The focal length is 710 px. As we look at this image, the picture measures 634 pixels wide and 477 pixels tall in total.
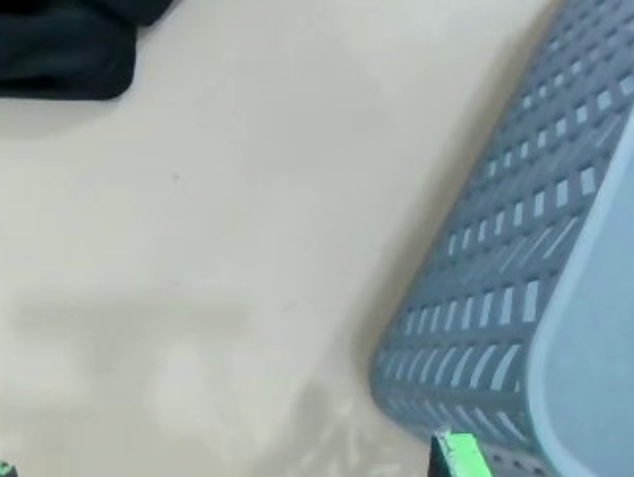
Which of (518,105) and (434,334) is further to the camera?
(518,105)

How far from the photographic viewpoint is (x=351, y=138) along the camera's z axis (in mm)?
276

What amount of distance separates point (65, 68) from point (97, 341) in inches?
3.74

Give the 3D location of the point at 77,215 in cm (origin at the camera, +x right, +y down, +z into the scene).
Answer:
(-8.4, -0.9, 24.3)

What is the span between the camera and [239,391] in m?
0.248

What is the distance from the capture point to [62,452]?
0.744 ft

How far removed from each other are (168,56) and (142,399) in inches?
5.00

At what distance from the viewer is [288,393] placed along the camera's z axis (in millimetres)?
253

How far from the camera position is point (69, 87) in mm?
240

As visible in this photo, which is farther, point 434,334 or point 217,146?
point 217,146

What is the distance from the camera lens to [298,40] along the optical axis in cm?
27.8

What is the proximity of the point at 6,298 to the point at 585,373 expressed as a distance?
0.751 ft

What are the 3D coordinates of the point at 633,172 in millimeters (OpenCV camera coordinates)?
(146, -32, 309)

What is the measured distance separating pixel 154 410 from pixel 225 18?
0.151 meters

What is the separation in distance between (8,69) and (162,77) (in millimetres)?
59

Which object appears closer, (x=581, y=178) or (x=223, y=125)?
(x=581, y=178)

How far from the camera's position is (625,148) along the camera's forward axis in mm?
156

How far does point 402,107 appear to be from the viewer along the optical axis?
0.285m

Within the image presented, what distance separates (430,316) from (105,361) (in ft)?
0.365

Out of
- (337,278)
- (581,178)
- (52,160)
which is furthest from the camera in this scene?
(337,278)

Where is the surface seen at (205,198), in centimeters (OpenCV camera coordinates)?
(-4.0, -1.5, 25.6)

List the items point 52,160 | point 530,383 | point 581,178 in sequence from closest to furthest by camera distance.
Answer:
point 530,383 → point 581,178 → point 52,160

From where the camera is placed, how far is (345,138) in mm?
276
